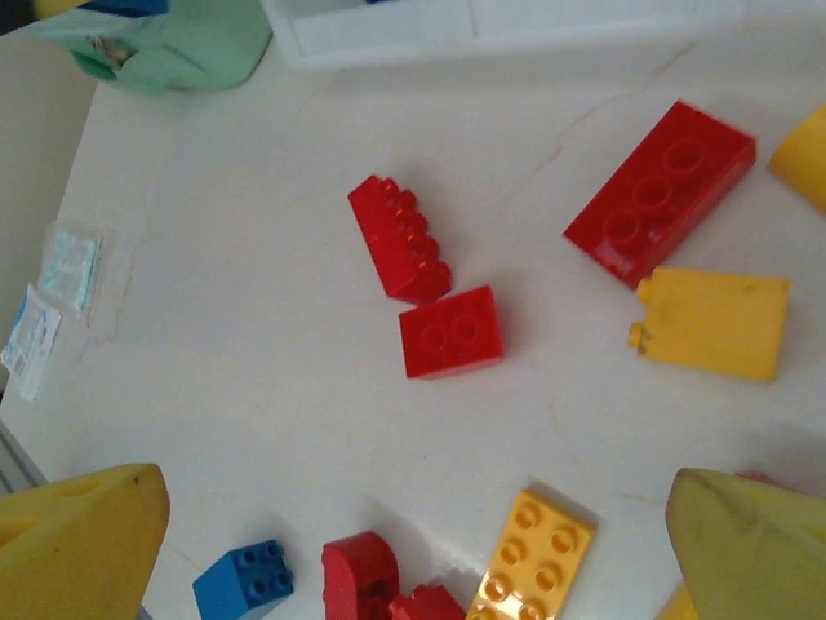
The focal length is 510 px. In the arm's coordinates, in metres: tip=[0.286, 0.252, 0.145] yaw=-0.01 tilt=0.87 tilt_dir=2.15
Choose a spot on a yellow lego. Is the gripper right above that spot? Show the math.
Yellow lego: pixel (710, 322)
Spot straight below the gripper: (599, 456)
Gap right in the image ~ 0.046 m
Gap up in the image ~ 0.043 m
Image right, in the arm's axes = (cos(yaw), sin(yaw)) = (cos(-0.01), sin(-0.01)) = (1.000, -0.010)
Image up, in the arm's axes = (-sin(yaw), cos(yaw)) = (0.010, 1.000)
Move = gap right * image right + gap up * image up = 0.046 * (1.000, -0.010) + 0.043 * (0.010, 1.000) = (0.046, 0.043) m
Goal = tip + move = (0.286, 0.252) + (0.046, 0.043) = (0.332, 0.295) m
Distance to move = sqrt(0.046**2 + 0.043**2) = 0.063 m
Lined up (within 0.02 m)? 0.063 >= 0.02, so no
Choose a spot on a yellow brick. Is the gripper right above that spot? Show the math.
Yellow brick: pixel (798, 160)
Spot straight below the gripper: (599, 456)
Gap right in the image ~ 0.076 m
Gap up in the image ~ 0.099 m
Image right, in the arm's axes = (cos(yaw), sin(yaw)) = (cos(-0.01), sin(-0.01)) = (1.000, -0.010)
Image up, in the arm's axes = (-sin(yaw), cos(yaw)) = (0.010, 1.000)
Move = gap right * image right + gap up * image up = 0.076 * (1.000, -0.010) + 0.099 * (0.010, 1.000) = (0.077, 0.098) m
Goal = tip + move = (0.286, 0.252) + (0.077, 0.098) = (0.363, 0.350) m
Distance to move = sqrt(0.077**2 + 0.098**2) = 0.125 m
Lined up (within 0.02 m)? 0.125 >= 0.02, so no
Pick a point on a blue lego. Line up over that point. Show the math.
Blue lego: pixel (248, 581)
Spot straight below the gripper: (599, 456)
Gap right in the image ~ -0.176 m
Gap up in the image ~ -0.069 m
Image right, in the arm's axes = (cos(yaw), sin(yaw)) = (cos(-0.01), sin(-0.01)) = (1.000, -0.010)
Image up, in the arm's axes = (-sin(yaw), cos(yaw)) = (0.010, 1.000)
Move = gap right * image right + gap up * image up = -0.176 * (1.000, -0.010) + (-0.069) * (0.010, 1.000) = (-0.177, -0.067) m
Goal = tip + move = (0.286, 0.252) + (-0.177, -0.067) = (0.109, 0.185) m
Distance to move = sqrt((-0.177)**2 + (-0.067)**2) = 0.189 m
Lined up to begin with (within 0.02 m)? 0.189 >= 0.02, so no
